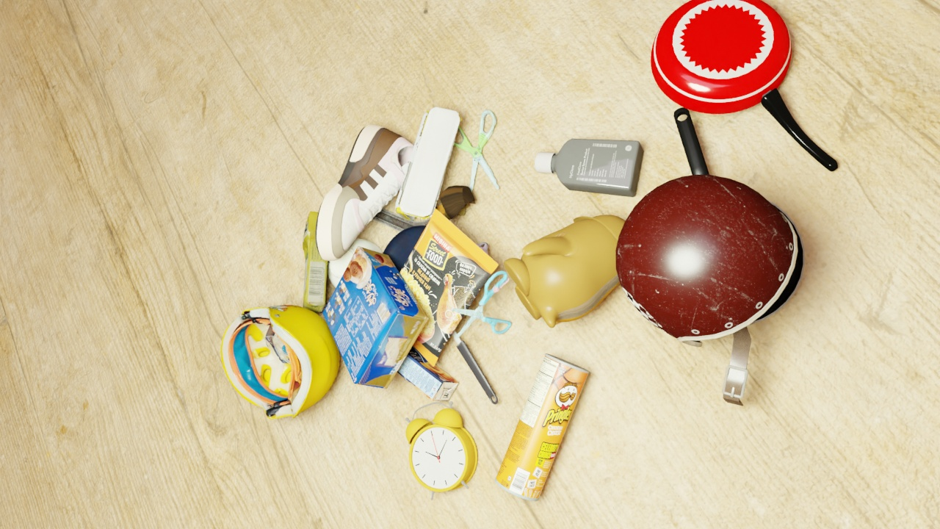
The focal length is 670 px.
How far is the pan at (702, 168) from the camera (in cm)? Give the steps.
Endpoints: (683, 108), (774, 312)
True span ~ 34.1 cm
Span in the image = sqrt((774 - 683)**2 + (312 - 108)**2) = 223 px
Distance from the camera = focal length * true span / span in the image = 670 * 34.1 / 223 = 102.5 cm
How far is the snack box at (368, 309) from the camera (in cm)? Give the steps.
Endpoints: (398, 273), (346, 368)
True span ~ 18.9 cm
Span in the image = sqrt((398 - 346)**2 + (368 - 273)**2) = 108 px
Distance from the camera = focal length * true span / span in the image = 670 * 18.9 / 108 = 117.2 cm
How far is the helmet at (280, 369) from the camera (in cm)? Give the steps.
Endpoints: (221, 360), (340, 360)
True span ~ 22.1 cm
Span in the image = 340 - 221 = 119 px
Distance from the camera = focal length * true span / span in the image = 670 * 22.1 / 119 = 124.4 cm
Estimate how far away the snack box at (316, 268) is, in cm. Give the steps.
Endpoints: (314, 211), (315, 311)
True span ~ 19.1 cm
Span in the image = sqrt((315 - 314)**2 + (311 - 211)**2) = 100 px
Distance from the camera = focal length * true span / span in the image = 670 * 19.1 / 100 = 128.0 cm
